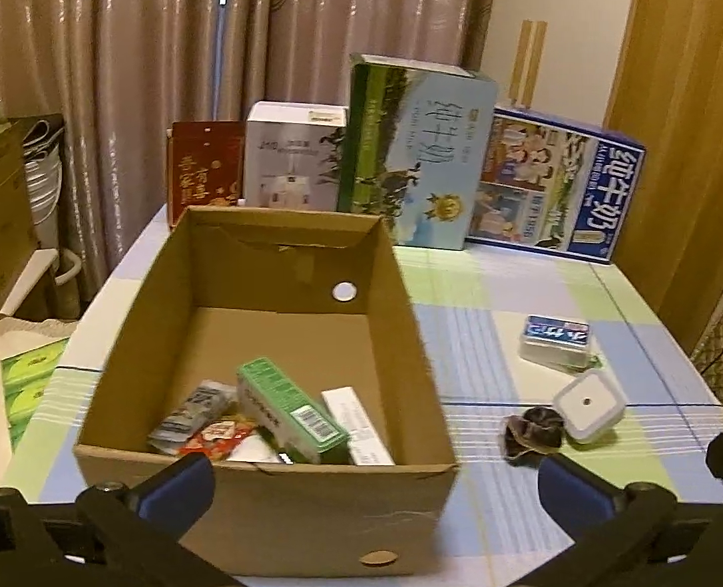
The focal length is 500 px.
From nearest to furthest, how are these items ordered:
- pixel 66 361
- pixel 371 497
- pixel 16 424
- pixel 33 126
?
pixel 371 497, pixel 66 361, pixel 16 424, pixel 33 126

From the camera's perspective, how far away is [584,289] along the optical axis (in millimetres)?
732

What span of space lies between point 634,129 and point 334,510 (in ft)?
2.819

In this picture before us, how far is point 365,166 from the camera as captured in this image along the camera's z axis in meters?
0.686

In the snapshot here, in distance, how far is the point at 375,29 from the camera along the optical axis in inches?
54.77

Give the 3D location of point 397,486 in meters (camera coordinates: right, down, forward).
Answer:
(0.019, 0.103, 0.251)

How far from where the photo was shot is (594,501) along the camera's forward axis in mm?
95

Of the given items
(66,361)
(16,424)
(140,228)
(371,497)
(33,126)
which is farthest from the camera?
(140,228)

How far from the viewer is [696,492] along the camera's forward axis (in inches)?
15.65

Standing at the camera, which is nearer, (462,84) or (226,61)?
(462,84)

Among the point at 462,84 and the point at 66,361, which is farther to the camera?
the point at 462,84

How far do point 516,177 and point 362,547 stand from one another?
627mm

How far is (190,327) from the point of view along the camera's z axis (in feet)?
1.743

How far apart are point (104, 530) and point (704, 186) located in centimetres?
113.1

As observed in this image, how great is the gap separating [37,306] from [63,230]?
18.15 inches

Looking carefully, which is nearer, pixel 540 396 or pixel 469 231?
pixel 540 396

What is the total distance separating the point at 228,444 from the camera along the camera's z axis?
358 millimetres

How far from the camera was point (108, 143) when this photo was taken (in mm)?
1486

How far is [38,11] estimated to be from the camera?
1.232m

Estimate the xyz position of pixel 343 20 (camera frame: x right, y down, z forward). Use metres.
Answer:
(-0.060, -0.847, 1.376)

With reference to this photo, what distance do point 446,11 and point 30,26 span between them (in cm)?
141.8

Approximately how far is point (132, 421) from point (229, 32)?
1.366 meters

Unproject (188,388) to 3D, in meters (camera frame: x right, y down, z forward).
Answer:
(-0.168, 0.089, 0.455)
